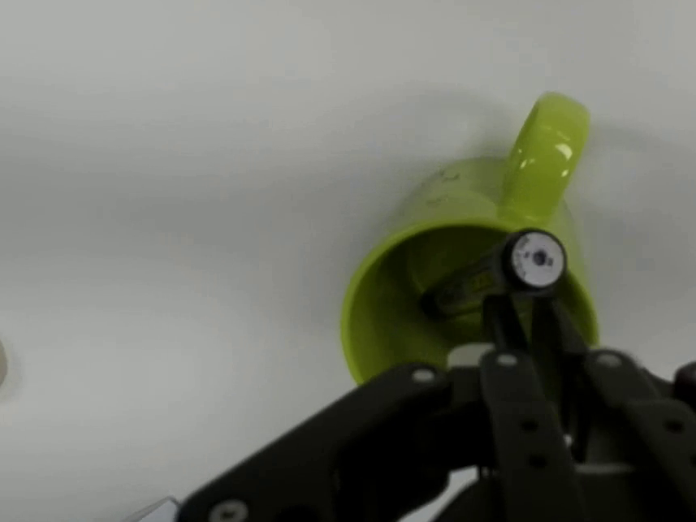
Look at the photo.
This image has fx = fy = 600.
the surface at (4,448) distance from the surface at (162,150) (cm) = 26
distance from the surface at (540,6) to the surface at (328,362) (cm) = 21
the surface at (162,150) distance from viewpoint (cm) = 31
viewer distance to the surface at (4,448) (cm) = 43
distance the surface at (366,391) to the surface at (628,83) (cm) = 19
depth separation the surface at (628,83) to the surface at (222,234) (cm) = 8
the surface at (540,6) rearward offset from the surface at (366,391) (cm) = 12
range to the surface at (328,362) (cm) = 33
